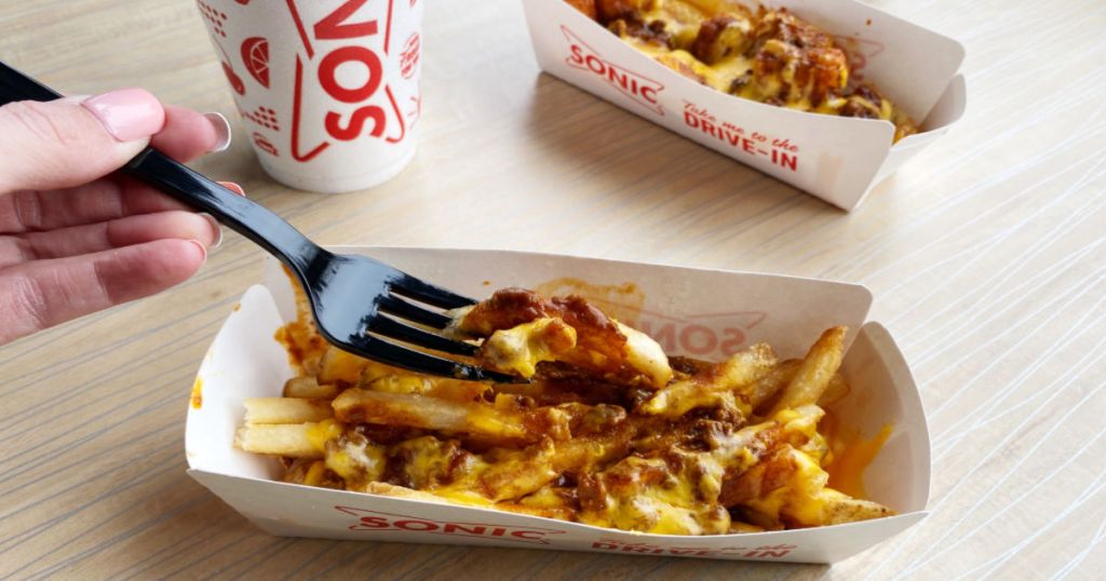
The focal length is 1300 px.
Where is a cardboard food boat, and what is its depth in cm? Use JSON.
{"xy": [638, 303], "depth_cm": 34.4}
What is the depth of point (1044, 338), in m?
0.385
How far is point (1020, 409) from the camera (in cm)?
36.2
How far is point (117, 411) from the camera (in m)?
0.347
